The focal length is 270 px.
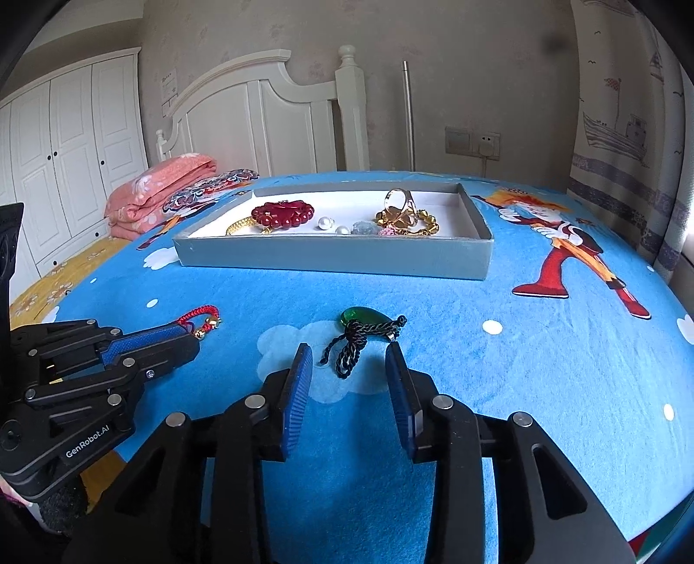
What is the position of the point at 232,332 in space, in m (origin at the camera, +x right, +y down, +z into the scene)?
(-0.075, 0.030, 0.160)

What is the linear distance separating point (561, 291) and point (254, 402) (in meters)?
0.21

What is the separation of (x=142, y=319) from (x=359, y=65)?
3.149ft

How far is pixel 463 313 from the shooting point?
0.16 m

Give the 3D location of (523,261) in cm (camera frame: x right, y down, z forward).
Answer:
(15.4, -2.2, 20.0)

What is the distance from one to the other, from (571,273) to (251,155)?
122.1 centimetres

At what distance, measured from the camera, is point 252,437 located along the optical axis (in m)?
0.06

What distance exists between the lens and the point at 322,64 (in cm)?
73.1

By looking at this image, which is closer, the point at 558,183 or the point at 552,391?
the point at 552,391

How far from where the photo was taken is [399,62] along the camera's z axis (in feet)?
2.06

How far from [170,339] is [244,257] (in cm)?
11.0

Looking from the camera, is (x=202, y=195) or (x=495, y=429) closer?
(x=495, y=429)

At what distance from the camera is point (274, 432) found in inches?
2.72

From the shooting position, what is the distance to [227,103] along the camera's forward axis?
941mm

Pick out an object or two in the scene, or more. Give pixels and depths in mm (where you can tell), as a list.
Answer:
- white headboard (260,113): 904 mm
- white wardrobe (65,143)
- black cord (353,336)
- grey box tray (338,260): 200 mm

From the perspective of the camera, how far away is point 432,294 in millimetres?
175

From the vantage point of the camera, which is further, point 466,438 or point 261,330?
point 261,330

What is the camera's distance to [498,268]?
0.19 metres
